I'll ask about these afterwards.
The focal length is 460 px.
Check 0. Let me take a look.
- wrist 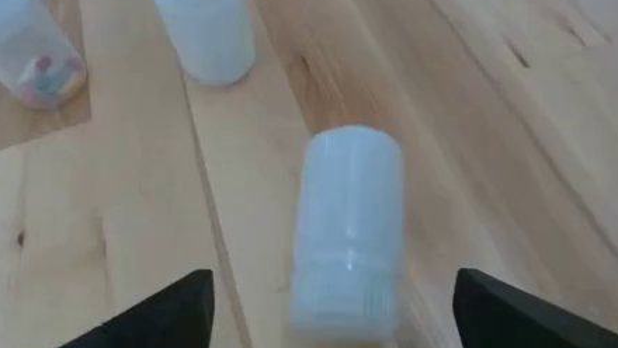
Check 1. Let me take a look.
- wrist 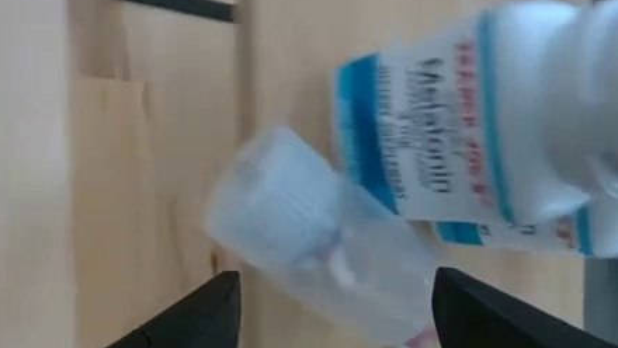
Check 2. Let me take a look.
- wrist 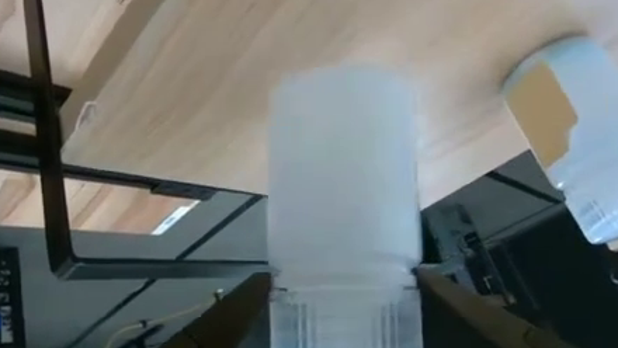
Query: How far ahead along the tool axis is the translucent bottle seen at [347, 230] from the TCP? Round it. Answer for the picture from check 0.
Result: ~1 inch
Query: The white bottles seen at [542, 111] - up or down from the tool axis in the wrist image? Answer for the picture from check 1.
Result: Up
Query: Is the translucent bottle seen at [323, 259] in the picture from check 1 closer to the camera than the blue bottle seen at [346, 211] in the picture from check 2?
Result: No
